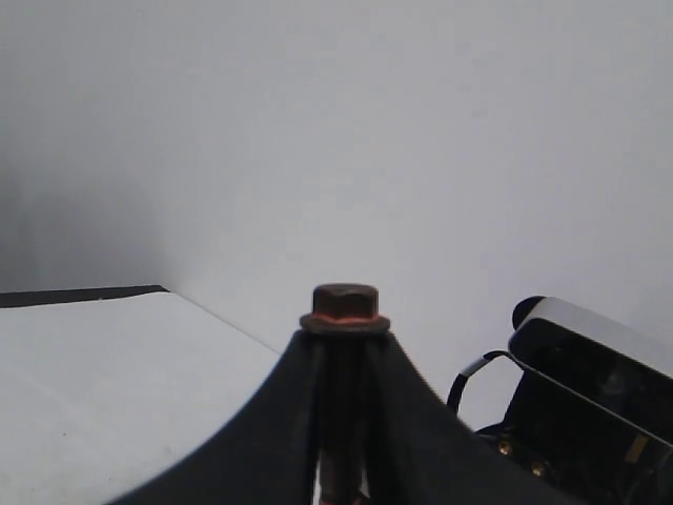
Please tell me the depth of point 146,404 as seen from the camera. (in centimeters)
Roughly 53.4 centimeters from the viewpoint.
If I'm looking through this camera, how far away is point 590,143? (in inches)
About 23.2 inches from the camera.
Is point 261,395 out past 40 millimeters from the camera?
yes
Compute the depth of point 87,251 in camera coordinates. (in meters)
The depth is 0.992 meters.
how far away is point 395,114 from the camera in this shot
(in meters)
Maybe 0.702 meters.
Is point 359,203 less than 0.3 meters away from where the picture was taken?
no
